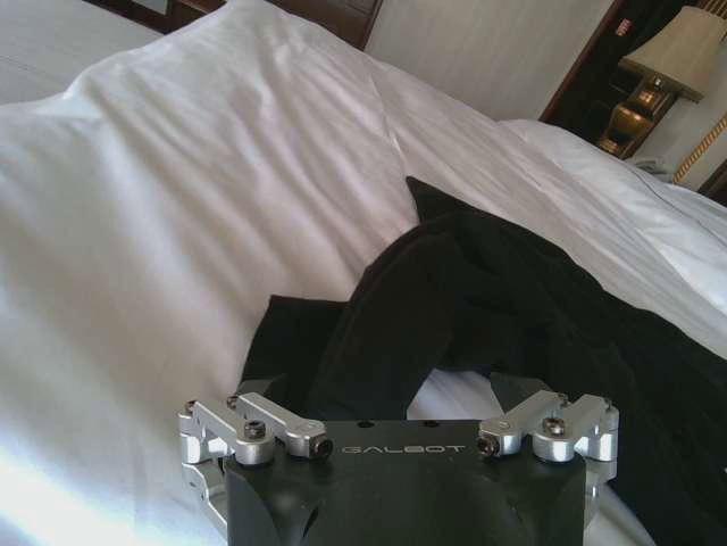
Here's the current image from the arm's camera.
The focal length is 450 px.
Need depth of the surface at (315, 49) from the camera. In mm, please.
Answer: 1028 millimetres
Need depth of the surface at (103, 509) from the camera. In mm, please.
Answer: 139 millimetres
What's the distance from my viewpoint to the surface at (88, 292) in mm?
Answer: 215 millimetres
Kindly provide the distance between the surface at (103, 509) and the surface at (315, 49). In mm, please.
Answer: 1073 millimetres
Compare the depth of the surface at (386, 87) and the surface at (264, 110); which is closer to the camera?
Answer: the surface at (264, 110)
